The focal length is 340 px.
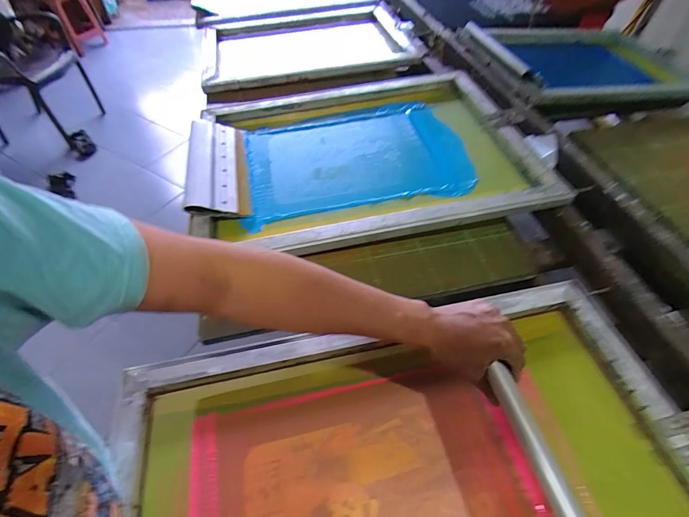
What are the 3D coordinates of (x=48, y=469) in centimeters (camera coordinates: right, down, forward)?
(-18.6, 13.2, 21.4)

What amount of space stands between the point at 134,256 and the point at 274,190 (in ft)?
1.647

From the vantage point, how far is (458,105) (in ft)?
2.950

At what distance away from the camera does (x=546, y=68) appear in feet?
3.994

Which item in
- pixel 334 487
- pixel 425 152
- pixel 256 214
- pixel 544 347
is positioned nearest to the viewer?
pixel 334 487

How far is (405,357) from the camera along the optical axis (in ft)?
1.674

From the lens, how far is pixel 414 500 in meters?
0.408

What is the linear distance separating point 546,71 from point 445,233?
0.993 meters

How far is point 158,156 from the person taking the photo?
2.355 m

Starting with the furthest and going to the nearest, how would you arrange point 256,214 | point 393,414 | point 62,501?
point 256,214 > point 393,414 > point 62,501

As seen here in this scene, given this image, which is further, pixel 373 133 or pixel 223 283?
pixel 373 133

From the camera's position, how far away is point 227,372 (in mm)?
478

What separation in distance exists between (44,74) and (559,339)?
2850 mm

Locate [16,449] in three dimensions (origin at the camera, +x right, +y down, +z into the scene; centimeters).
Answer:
(-18.8, 10.9, 19.5)

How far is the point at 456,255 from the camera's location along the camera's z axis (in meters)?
0.643

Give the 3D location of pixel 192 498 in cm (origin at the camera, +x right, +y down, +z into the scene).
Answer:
(-18.1, 28.6, 40.6)

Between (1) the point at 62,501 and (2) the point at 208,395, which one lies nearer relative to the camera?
(1) the point at 62,501

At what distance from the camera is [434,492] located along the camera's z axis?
1.352 ft

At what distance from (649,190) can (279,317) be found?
910mm

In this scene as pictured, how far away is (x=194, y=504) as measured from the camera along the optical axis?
0.403 meters

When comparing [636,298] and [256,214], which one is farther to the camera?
[256,214]

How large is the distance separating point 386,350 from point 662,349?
41.3 cm

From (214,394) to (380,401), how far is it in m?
0.234
